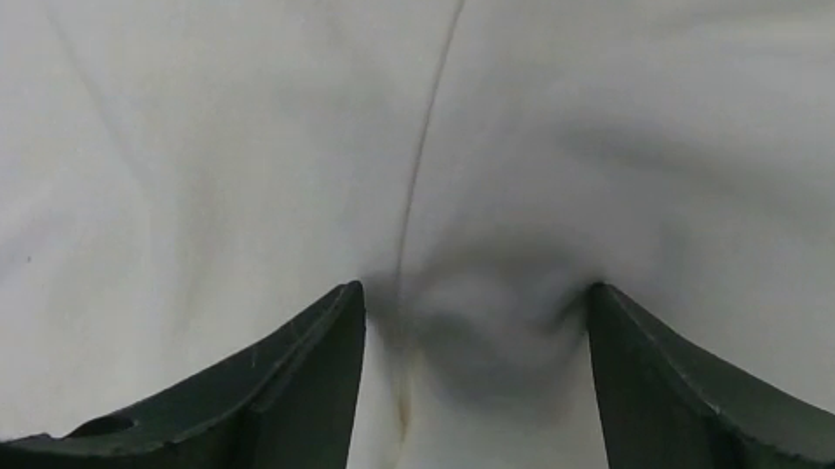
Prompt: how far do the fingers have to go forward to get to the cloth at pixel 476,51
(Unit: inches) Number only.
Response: 1.4

